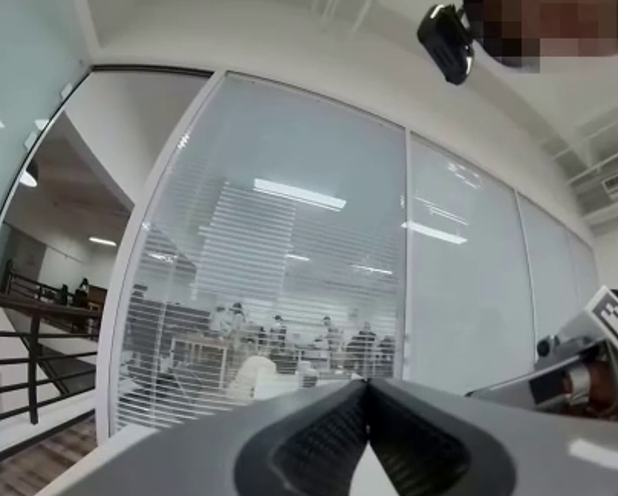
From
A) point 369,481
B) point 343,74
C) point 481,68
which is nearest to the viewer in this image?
point 369,481

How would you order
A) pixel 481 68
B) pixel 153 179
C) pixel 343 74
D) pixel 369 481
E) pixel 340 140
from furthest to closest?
pixel 481 68 → pixel 343 74 → pixel 340 140 → pixel 153 179 → pixel 369 481

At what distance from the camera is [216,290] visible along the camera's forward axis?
0.778 meters

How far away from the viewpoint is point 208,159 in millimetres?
918

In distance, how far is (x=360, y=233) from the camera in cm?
93.8

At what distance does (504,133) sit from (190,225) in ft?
8.374

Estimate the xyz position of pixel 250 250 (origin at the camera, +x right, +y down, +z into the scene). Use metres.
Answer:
(-0.213, 0.007, 0.842)

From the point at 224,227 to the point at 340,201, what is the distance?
1.550 ft

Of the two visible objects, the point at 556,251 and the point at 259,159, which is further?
the point at 556,251

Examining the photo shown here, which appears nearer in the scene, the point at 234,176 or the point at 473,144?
the point at 234,176

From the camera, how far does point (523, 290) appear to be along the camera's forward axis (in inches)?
41.83

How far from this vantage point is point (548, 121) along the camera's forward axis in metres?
1.481

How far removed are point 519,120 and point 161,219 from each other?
3.108 metres

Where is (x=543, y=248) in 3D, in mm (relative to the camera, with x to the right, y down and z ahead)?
(1847, -39, 1253)

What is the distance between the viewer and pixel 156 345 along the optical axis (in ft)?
2.244

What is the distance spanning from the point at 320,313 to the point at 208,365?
0.422 meters

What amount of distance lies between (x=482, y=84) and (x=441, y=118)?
93.6cm

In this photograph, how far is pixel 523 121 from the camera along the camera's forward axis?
1645mm

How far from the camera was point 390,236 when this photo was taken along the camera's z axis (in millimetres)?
961

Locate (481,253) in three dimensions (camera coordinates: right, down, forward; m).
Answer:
(0.948, 0.014, 1.054)

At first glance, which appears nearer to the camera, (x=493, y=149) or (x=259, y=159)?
(x=259, y=159)

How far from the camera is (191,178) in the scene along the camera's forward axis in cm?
88.0

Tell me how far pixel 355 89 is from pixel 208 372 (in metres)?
1.579
